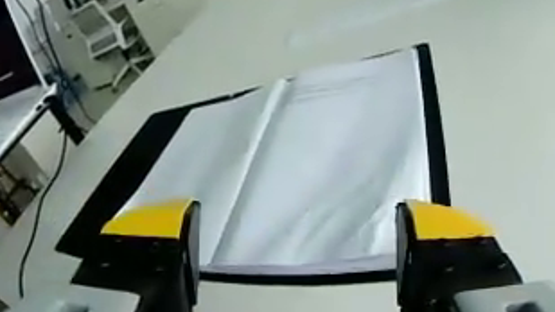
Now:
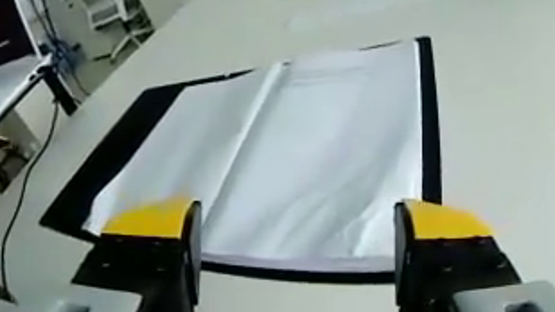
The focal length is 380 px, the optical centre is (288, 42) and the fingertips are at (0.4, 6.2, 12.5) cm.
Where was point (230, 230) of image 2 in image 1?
[246, 242]
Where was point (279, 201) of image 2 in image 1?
[291, 213]
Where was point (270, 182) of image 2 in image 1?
[281, 195]
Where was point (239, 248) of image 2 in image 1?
[257, 258]
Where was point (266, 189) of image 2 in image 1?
[278, 202]
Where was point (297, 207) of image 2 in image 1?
[309, 216]
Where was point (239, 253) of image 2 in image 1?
[257, 263]
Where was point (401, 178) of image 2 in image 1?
[408, 182]
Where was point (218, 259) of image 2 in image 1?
[236, 270]
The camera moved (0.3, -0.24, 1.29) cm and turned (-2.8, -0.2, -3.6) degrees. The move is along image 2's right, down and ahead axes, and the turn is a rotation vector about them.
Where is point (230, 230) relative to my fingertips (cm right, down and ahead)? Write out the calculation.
Same point in image 1: (246, 242)
Lens distortion: too large to triangulate
Estimated depth ≈ 29.0 cm
Right of the camera ≈ -4.8 cm
Down from the camera ≈ 15.9 cm
Offset = (right, down, depth) − fingertips = (-4.8, 15.9, 29.0) − (0.4, 6.2, 12.5) = (-5.2, 9.7, 16.5) cm
Would closing now pinch that exact spot? no
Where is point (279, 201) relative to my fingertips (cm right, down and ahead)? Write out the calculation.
Same point in image 1: (291, 213)
Lens distortion: too large to triangulate
Estimated depth ≈ 30.1 cm
Right of the camera ≈ -0.8 cm
Down from the camera ≈ 13.5 cm
Offset = (right, down, depth) − fingertips = (-0.8, 13.5, 30.1) − (0.4, 6.2, 12.5) = (-1.2, 7.3, 17.6) cm
Would closing now pinch that exact spot? no
